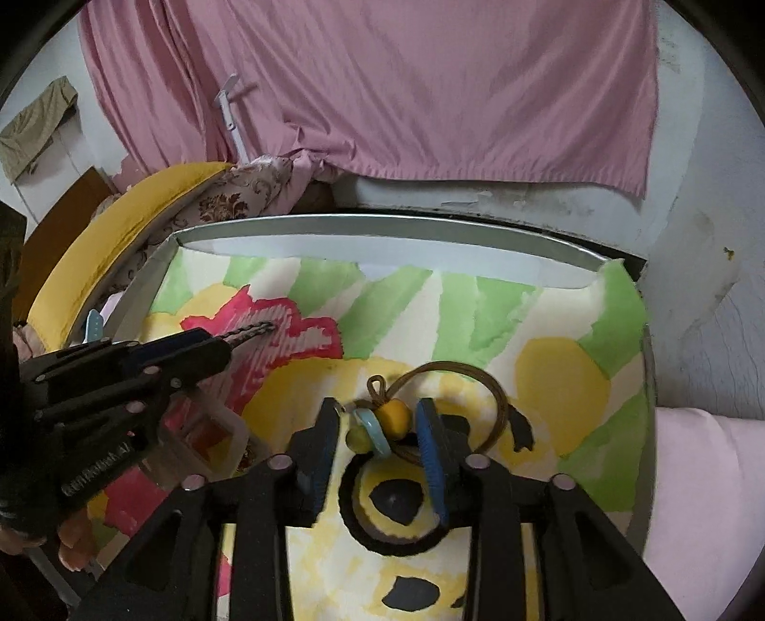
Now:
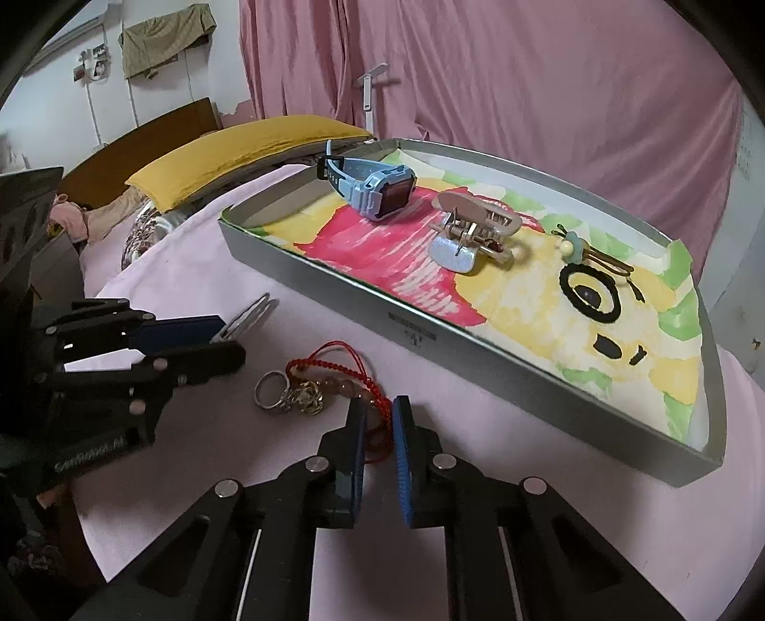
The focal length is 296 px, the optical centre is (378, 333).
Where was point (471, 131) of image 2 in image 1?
[345, 109]
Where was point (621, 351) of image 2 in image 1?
[439, 593]
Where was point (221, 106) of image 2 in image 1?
[108, 168]
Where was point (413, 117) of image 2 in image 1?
[281, 117]
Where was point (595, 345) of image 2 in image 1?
[387, 598]
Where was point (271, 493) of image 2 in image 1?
on the gripper
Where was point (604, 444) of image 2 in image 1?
out of view
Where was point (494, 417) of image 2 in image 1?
out of view
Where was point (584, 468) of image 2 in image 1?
out of view
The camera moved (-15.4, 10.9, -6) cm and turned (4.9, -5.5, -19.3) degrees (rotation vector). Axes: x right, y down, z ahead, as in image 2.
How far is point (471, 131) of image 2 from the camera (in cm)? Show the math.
Same point in image 1: (345, 109)
Lens distortion: too large to triangulate
Depth by eye ≈ 92.5 cm
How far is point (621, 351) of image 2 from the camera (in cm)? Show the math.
Same point in image 1: (439, 593)
Lens distortion: too large to triangulate
Depth by eye ≈ 13.4 cm
